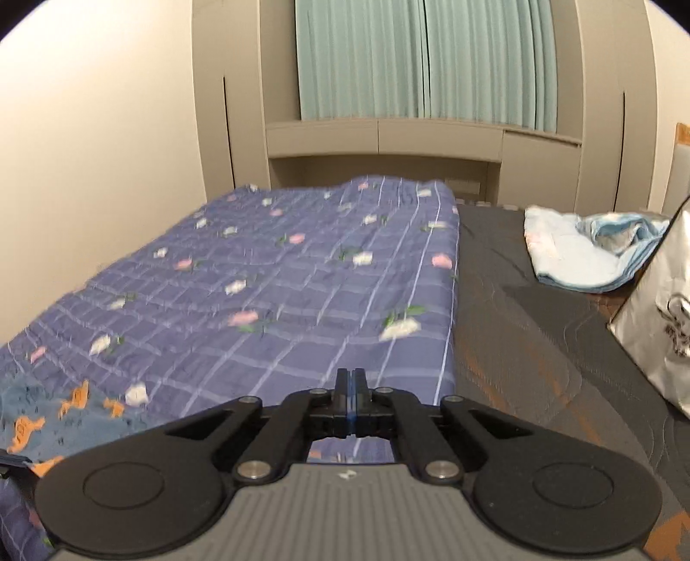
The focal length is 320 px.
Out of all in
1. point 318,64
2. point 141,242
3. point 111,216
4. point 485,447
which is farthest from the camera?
point 318,64

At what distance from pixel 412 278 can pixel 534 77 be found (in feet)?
6.625

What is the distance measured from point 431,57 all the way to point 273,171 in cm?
131.3

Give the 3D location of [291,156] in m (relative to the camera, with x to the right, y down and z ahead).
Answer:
(-0.350, -0.884, 1.801)

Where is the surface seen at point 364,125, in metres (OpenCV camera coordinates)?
(0.089, -0.969, 1.585)

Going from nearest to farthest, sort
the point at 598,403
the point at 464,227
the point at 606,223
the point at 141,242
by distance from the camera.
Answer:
the point at 598,403
the point at 606,223
the point at 464,227
the point at 141,242

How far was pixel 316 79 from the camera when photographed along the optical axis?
6.197 ft

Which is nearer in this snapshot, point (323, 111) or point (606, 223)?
point (606, 223)

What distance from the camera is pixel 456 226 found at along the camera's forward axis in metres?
0.781

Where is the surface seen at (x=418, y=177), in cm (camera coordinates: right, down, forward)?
(41.4, -73.1, 176.4)

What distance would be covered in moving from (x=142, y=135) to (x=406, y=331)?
76.13 inches

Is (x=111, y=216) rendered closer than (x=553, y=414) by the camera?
No

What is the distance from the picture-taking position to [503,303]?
566 mm

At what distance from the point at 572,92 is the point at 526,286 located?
1.631 meters

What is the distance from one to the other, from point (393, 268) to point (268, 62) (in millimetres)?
1850

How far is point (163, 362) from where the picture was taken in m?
0.408

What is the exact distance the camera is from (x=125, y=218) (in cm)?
145.7

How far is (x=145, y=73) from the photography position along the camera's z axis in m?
1.254

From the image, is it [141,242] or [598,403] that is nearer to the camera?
[598,403]

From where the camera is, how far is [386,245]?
70.6 cm

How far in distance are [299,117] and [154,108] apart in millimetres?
1059

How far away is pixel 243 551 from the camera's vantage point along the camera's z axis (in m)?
0.036

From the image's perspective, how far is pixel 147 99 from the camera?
1352 mm
